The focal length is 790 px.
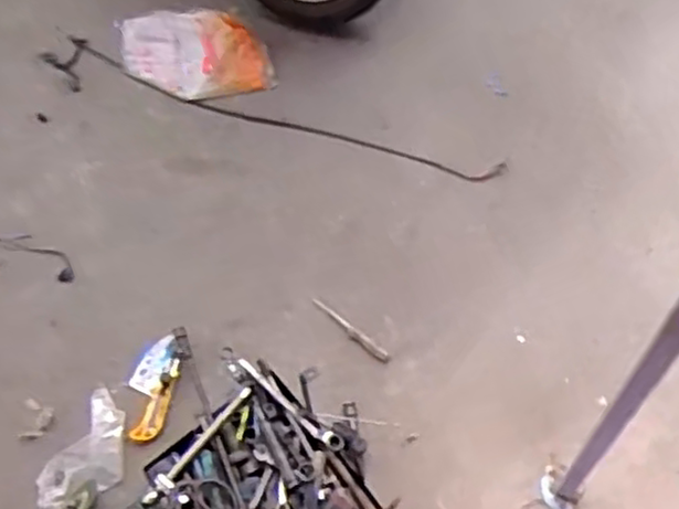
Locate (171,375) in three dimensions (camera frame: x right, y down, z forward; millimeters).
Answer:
(-267, 193, 1278)

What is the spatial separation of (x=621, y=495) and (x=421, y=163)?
65.5cm

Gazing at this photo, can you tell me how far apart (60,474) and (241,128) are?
25.36 inches

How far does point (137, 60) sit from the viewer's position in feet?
4.71

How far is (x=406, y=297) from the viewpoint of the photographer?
1.38 meters

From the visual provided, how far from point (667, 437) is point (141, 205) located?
0.93 m

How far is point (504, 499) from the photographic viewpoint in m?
1.22

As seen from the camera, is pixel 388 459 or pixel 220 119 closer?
pixel 388 459

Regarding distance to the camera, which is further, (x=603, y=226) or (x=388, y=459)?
(x=603, y=226)

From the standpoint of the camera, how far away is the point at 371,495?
118.5cm

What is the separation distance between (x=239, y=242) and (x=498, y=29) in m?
0.66

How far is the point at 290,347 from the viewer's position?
1.30 m

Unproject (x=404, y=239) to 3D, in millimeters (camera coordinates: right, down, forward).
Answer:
(117, -28, 1416)

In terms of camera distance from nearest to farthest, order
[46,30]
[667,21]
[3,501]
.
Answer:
1. [3,501]
2. [46,30]
3. [667,21]

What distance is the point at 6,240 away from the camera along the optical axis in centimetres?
131.5

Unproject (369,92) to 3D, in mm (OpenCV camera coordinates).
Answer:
(56, -307, 1493)

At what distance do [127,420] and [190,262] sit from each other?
26.7 cm

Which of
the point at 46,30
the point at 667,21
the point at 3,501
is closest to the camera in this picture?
the point at 3,501

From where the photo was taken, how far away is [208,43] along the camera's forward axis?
4.661ft

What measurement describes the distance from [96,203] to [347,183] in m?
0.43

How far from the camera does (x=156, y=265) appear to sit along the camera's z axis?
1311 millimetres

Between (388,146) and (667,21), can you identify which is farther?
(667,21)

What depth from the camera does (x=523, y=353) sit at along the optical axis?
1.32 metres
